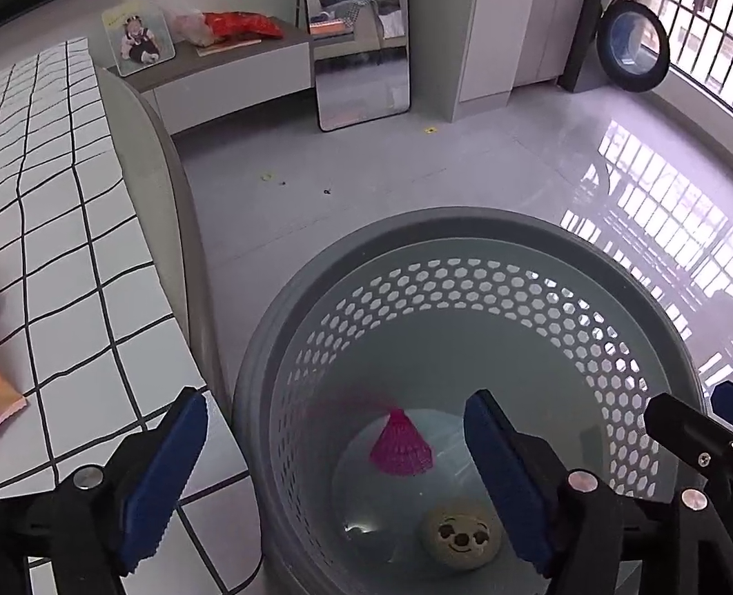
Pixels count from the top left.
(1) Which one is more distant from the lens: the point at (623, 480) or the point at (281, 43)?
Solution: point at (281, 43)
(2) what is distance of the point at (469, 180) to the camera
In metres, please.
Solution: 1.39
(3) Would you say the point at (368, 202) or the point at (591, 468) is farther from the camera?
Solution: point at (368, 202)
